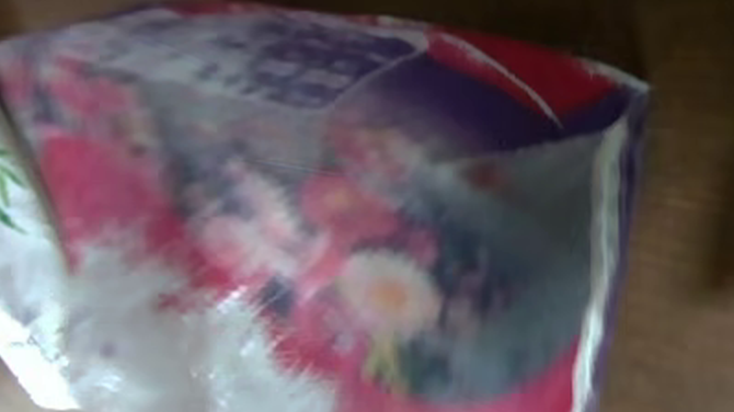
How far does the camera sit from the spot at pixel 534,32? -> From where the picture was taken, the spot at pixel 534,32 is about 0.114 metres away.
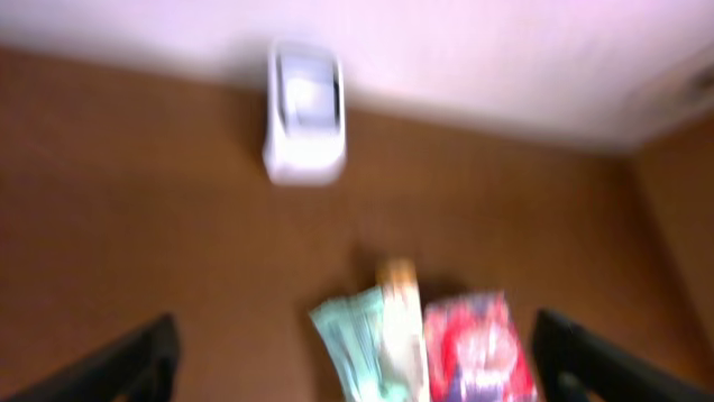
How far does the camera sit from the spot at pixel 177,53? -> From where the picture was taken, the spot at pixel 177,53 is about 0.445 metres away.
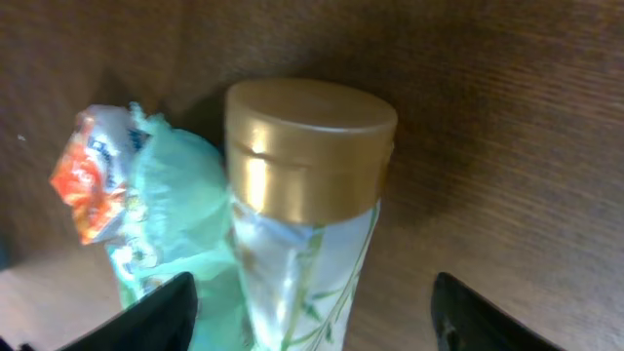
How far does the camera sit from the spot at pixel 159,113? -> From where the picture was taken, the spot at pixel 159,113 is about 0.166 metres away.
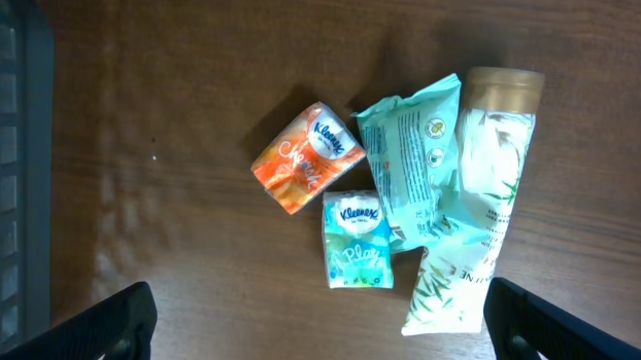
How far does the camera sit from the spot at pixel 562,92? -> From where the picture was taken, the spot at pixel 562,92 is about 0.252 metres away.
